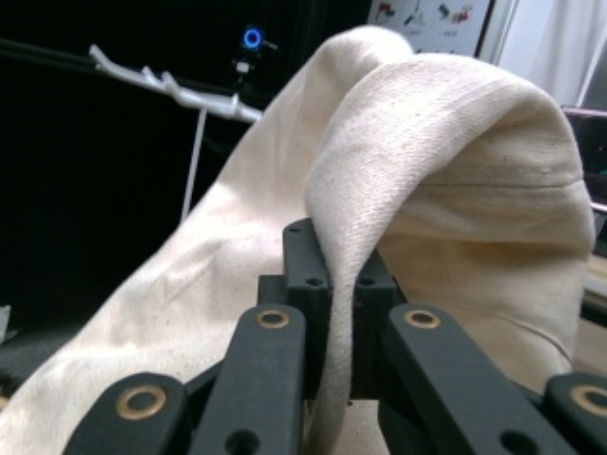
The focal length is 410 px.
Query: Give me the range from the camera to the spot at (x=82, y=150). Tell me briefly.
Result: The spot at (x=82, y=150) sits about 1.12 m away.
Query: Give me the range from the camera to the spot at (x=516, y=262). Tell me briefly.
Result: The spot at (x=516, y=262) sits about 0.15 m away.
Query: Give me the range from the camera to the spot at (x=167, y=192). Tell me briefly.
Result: The spot at (x=167, y=192) sits about 1.36 m away.
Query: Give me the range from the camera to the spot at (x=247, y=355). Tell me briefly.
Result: The spot at (x=247, y=355) sits about 0.06 m away.
